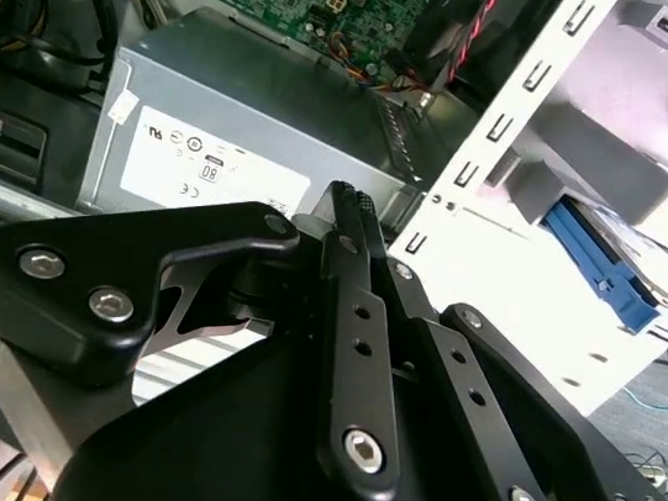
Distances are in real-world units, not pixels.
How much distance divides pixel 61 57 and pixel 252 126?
206 mm

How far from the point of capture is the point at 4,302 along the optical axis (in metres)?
0.067

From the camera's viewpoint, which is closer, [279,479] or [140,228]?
[279,479]

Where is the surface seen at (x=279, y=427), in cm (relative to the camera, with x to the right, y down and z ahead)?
(-0.8, 2.6, 7.1)

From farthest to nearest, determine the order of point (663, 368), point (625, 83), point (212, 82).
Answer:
point (663, 368)
point (625, 83)
point (212, 82)

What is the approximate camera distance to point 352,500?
0.060 m

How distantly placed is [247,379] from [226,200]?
0.157 meters

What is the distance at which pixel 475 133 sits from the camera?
19.1 cm

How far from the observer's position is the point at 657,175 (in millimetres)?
249

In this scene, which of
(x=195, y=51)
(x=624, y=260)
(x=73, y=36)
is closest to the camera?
(x=195, y=51)

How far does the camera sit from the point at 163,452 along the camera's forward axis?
5.9 centimetres

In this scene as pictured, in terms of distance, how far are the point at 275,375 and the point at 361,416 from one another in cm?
1.7

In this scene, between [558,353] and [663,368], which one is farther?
[663,368]

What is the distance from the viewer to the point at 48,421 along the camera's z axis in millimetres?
65

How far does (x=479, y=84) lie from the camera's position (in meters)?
0.196

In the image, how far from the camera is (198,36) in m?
0.251

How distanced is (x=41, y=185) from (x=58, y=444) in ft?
0.640

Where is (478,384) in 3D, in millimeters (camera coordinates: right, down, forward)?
(26, 24, 89)

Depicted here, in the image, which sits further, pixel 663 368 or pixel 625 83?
pixel 663 368

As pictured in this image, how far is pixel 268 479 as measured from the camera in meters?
0.063

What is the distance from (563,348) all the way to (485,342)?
0.434m

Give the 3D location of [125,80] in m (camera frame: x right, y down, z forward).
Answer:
(-0.085, -0.069, 0.193)

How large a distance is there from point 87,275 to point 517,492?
7.0cm
